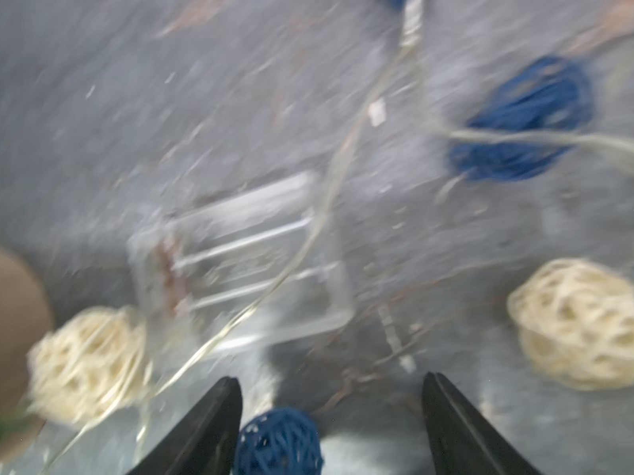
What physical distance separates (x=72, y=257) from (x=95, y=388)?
0.08 metres

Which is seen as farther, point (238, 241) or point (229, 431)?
point (238, 241)

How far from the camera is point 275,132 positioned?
0.372 feet

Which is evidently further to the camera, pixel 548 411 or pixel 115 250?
pixel 115 250

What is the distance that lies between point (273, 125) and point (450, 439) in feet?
0.40

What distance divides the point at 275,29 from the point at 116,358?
5.30 inches

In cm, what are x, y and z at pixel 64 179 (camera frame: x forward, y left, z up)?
(14.4, 12.9, 2.8)

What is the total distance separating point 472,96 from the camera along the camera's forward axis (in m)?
0.09

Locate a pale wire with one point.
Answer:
(329, 193)

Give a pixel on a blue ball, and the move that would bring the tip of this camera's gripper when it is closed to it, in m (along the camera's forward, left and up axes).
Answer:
(524,119), offset (-0.011, -0.063, 0.087)

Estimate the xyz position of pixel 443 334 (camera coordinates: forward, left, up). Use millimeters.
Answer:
(94, -46, -33)

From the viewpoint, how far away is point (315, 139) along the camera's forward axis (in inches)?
4.28

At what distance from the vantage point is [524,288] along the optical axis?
0.09 metres

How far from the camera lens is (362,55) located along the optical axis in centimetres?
10.4

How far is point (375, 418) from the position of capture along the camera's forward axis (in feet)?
0.33

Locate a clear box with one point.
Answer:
(239, 263)

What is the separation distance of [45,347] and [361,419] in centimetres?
11.8

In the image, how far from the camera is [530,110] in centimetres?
8.3

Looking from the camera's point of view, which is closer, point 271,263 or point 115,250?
point 271,263

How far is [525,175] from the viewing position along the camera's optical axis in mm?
87
